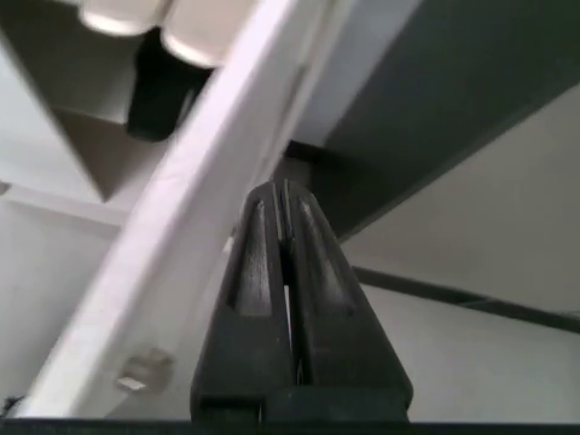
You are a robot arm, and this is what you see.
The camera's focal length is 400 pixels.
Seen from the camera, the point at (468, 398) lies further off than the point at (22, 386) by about 0.250 m.
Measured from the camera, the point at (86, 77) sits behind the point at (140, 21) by 0.218 m.
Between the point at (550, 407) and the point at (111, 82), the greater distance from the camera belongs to the point at (550, 407).
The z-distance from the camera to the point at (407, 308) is 1.055 m.
